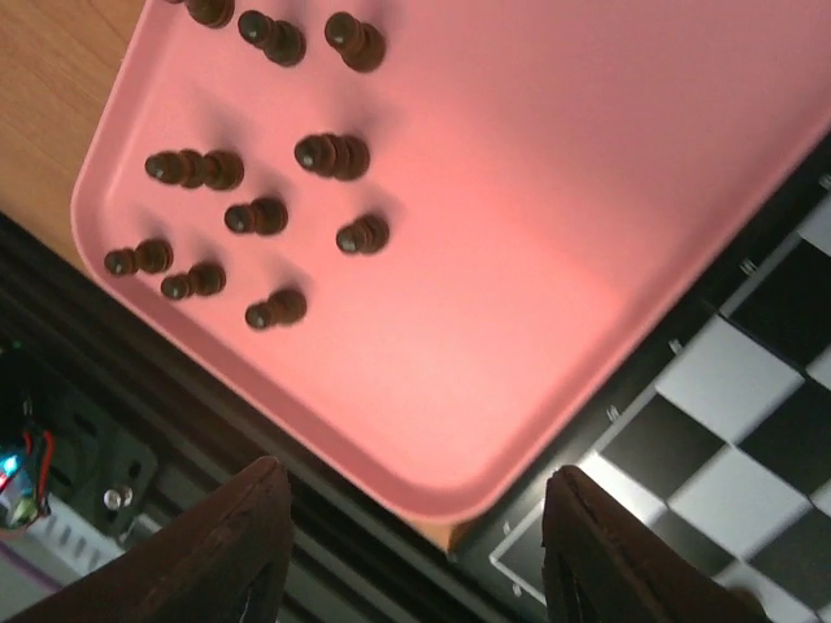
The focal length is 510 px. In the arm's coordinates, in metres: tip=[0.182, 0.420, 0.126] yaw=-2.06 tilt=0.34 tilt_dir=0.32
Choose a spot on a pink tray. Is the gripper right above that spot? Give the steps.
Pink tray: at (573, 149)
Spot straight below the gripper: (493, 339)
Error right in the image ≈ 0.025 m
Error up in the image ≈ 0.071 m
Image right, in the arm's axes = (cos(yaw), sin(yaw)) = (cos(-2.06), sin(-2.06)) = (-0.470, -0.883)
Image up, in the arm's axes = (-sin(yaw), cos(yaw)) = (0.883, -0.470)
Move = error right × image right + error up × image up = 0.025 × (-0.470, -0.883) + 0.071 × (0.883, -0.470) = (0.051, -0.055) m
New position = tip + move = (0.182, 0.420) + (0.051, -0.055) = (0.233, 0.365) m
Distance to move = √(0.051² + (-0.055)²) = 0.075 m
Lined up (within 0.02 m)? 0.075 ≥ 0.02, so no
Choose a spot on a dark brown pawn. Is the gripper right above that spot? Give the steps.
Dark brown pawn: at (283, 308)
Spot straight below the gripper: (493, 339)
Error right in the image ≈ -0.083 m
Error up in the image ≈ 0.010 m
Image right, in the arm's axes = (cos(yaw), sin(yaw)) = (cos(-2.06), sin(-2.06)) = (-0.470, -0.883)
Image up, in the arm's axes = (-sin(yaw), cos(yaw)) = (0.883, -0.470)
Move = error right × image right + error up × image up = -0.083 × (-0.470, -0.883) + 0.010 × (0.883, -0.470) = (0.048, 0.069) m
New position = tip + move = (0.182, 0.420) + (0.048, 0.069) = (0.230, 0.489) m
Distance to move = √(0.048² + 0.069²) = 0.084 m
Lined up (within 0.02 m)? 0.084 ≥ 0.02, so no
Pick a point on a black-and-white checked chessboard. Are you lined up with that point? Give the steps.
Black-and-white checked chessboard: at (717, 457)
Spot straight below the gripper: (493, 339)
Error right in the image ≈ 0.080 m
Error up in the image ≈ -0.033 m
Image right, in the arm's axes = (cos(yaw), sin(yaw)) = (cos(-2.06), sin(-2.06)) = (-0.470, -0.883)
Image up, in the arm's axes = (-sin(yaw), cos(yaw)) = (0.883, -0.470)
Move = error right × image right + error up × image up = 0.080 × (-0.470, -0.883) + (-0.033) × (0.883, -0.470) = (-0.067, -0.055) m
New position = tip + move = (0.182, 0.420) + (-0.067, -0.055) = (0.115, 0.365) m
Distance to move = √((-0.067)² + (-0.055)²) = 0.087 m
Lined up (within 0.02 m)? 0.087 ≥ 0.02, so no
